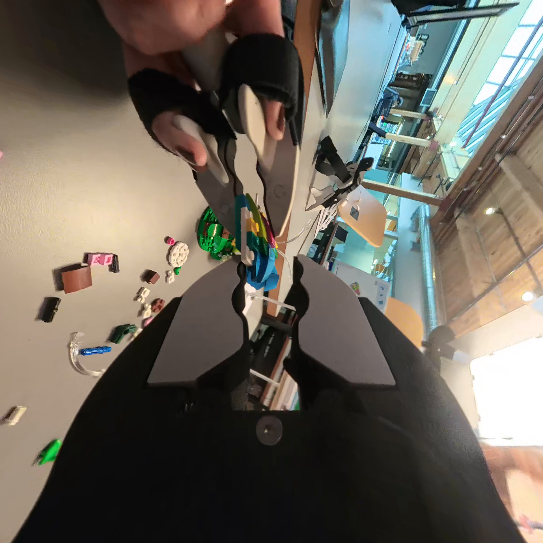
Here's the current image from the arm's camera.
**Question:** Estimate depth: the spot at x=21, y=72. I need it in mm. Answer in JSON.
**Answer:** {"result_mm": 105}

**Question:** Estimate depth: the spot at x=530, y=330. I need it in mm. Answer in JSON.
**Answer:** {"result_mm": 513}

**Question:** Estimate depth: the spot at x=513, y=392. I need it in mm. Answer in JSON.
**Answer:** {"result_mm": 514}

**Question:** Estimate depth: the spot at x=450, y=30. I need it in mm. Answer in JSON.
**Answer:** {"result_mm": 4996}

